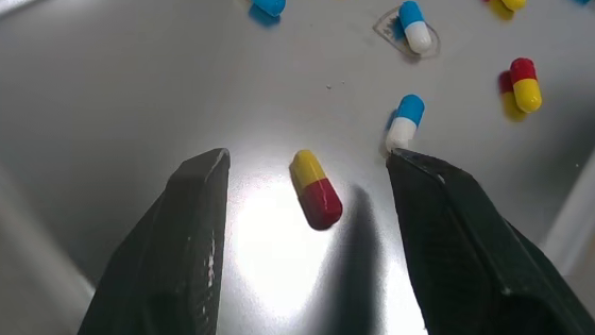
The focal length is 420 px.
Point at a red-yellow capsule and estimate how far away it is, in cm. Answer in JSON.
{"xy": [315, 187], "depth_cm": 11.0}
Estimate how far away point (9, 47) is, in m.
0.119
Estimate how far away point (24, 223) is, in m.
0.097
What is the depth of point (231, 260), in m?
0.101
